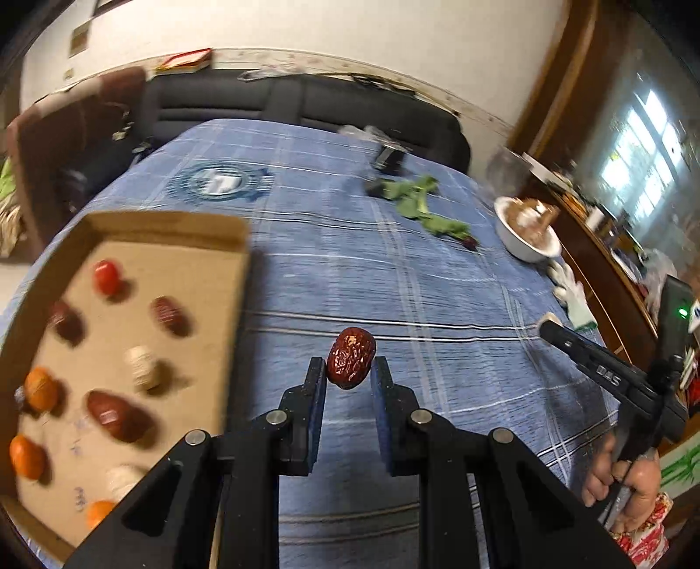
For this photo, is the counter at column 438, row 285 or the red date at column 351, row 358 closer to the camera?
the red date

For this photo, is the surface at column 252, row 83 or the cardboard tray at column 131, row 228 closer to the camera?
the cardboard tray at column 131, row 228

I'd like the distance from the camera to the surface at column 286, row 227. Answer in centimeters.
28.8 cm

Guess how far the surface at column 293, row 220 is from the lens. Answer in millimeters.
299 mm

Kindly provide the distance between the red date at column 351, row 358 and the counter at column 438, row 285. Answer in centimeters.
19.9 cm

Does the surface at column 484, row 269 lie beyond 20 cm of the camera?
yes

